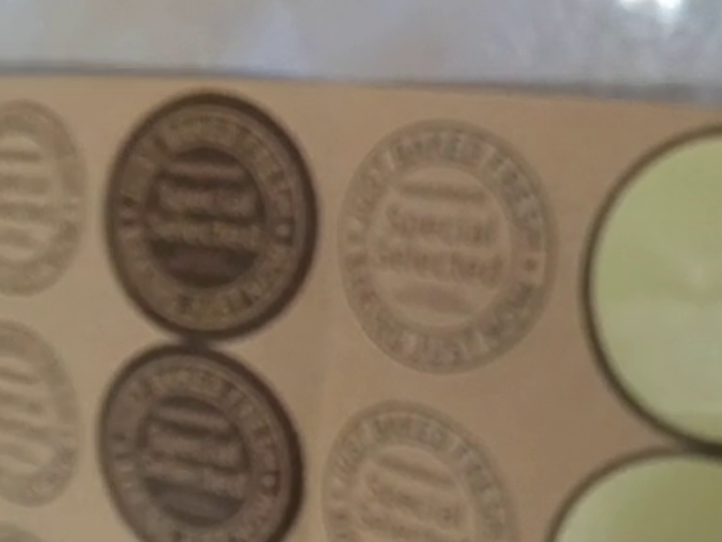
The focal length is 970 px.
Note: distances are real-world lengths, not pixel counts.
point x=376, y=332 / point x=57, y=465 distance: 5.2 centimeters
point x=57, y=465 distance to camera: 12.3 centimeters
point x=135, y=298 distance to camera: 11.4 centimeters
measured depth of point x=554, y=4: 8.7 centimeters
distance from camera to point x=594, y=230: 8.6 centimeters
spatial distance point x=368, y=95 to point x=135, y=298: 3.8 centimeters
camera depth of point x=368, y=95: 9.7 centimeters
